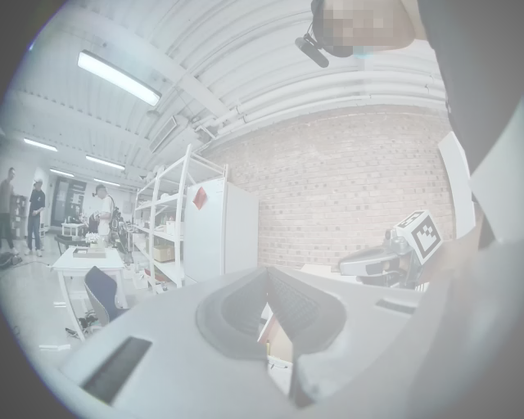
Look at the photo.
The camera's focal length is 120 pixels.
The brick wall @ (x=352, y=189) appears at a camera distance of 99.5 cm.
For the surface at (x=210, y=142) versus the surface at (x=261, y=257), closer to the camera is the surface at (x=261, y=257).
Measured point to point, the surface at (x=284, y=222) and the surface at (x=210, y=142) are 174.8 cm apart.
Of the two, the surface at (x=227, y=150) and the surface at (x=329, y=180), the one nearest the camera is the surface at (x=329, y=180).
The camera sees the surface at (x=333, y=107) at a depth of 112.9 cm.
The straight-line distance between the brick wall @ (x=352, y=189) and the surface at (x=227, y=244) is 118.2 cm.
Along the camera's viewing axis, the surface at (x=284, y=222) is 125.2 cm out.
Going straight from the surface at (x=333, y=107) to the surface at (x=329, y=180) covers 98.4 cm.
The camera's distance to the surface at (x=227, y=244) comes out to 87.0 cm.
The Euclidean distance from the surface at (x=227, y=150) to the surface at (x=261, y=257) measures 166.3 cm.
